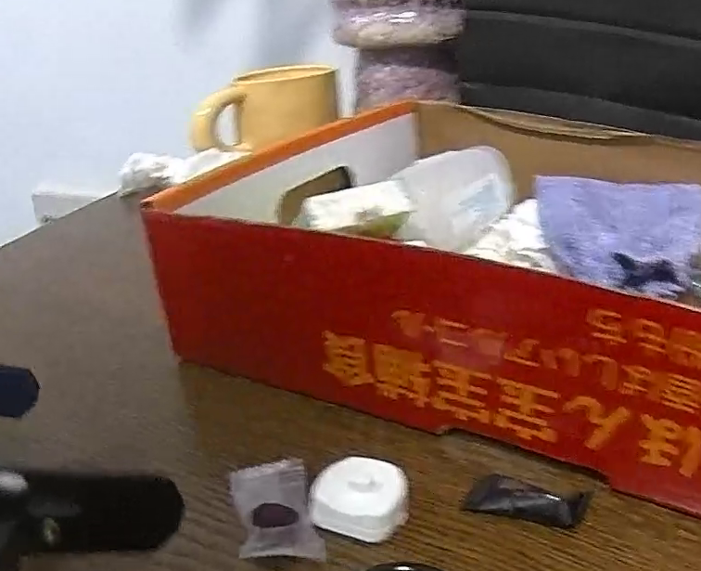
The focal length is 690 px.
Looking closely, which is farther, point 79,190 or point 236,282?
point 79,190

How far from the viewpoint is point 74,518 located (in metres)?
0.130

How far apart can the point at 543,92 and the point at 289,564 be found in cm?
45.6

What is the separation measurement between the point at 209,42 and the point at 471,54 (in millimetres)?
461

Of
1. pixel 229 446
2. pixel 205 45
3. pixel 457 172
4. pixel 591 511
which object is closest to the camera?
pixel 591 511

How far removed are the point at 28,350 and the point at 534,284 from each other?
0.866ft

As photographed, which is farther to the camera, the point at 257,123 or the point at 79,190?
the point at 79,190

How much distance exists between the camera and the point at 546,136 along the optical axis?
39.9 centimetres

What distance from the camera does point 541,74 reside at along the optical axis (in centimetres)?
53.0

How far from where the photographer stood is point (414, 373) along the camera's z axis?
227mm

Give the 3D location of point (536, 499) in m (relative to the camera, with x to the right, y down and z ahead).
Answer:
(0.055, 0.063, 0.193)

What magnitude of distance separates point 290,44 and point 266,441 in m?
0.676

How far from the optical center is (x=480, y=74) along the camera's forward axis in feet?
1.838

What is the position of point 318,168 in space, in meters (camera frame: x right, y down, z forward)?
(-0.018, -0.063, 0.368)

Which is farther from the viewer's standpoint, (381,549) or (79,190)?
(79,190)

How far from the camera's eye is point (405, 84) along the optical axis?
0.625 meters

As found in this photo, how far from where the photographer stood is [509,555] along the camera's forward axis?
0.183m

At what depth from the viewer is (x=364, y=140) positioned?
0.399 meters

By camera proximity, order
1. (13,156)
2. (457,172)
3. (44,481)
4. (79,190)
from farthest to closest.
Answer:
(13,156), (79,190), (457,172), (44,481)

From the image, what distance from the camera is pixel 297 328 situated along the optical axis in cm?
25.0

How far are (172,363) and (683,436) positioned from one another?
21.4 cm

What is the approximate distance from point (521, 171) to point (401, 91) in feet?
0.814

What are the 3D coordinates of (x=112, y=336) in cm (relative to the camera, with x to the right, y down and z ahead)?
(-11.9, 2.1, 33.4)
